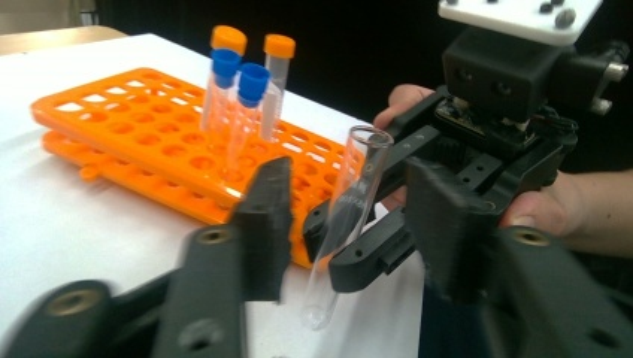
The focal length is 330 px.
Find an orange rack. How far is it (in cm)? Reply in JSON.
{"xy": [121, 120], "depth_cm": 24.3}
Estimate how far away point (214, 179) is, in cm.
21.9
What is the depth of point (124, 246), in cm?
21.6
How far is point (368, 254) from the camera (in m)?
0.121
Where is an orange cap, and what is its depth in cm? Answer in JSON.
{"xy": [227, 36], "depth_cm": 21.0}
